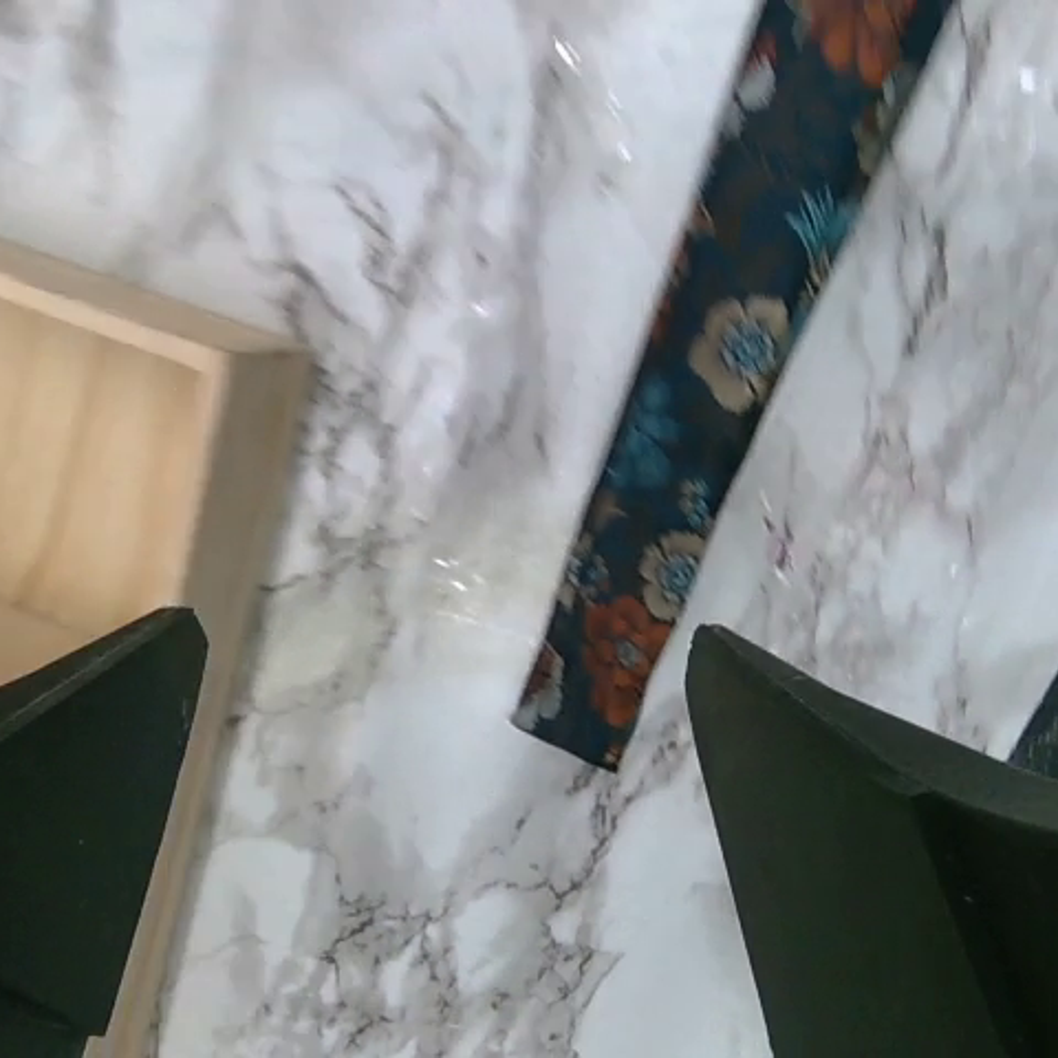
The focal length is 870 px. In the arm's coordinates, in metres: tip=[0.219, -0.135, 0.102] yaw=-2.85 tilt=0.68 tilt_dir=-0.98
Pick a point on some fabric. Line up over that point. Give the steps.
Fabric: at (827, 76)
Spot straight below the gripper: (522, 529)
Gap right in the picture ≈ 0.069 m
Gap up in the picture ≈ 0.108 m
Picture right, in the arm's axes = (cos(yaw), sin(yaw)) = (cos(-2.85), sin(-2.85)) = (-0.958, -0.287)
Picture up, in the arm's axes = (-sin(yaw), cos(yaw)) = (0.287, -0.958)
Move = gap right × picture right + gap up × picture up = 0.069 × (-0.958, -0.287) + 0.108 × (0.287, -0.958) = (-0.035, -0.123) m
Goal = tip + move = (0.219, -0.135) + (-0.035, -0.123) = (0.184, -0.258) m
Length of the move = √((-0.035)² + (-0.123)²) = 0.128 m
Lined up before moving (within 0.02 m)? 0.128 ≥ 0.02, so no
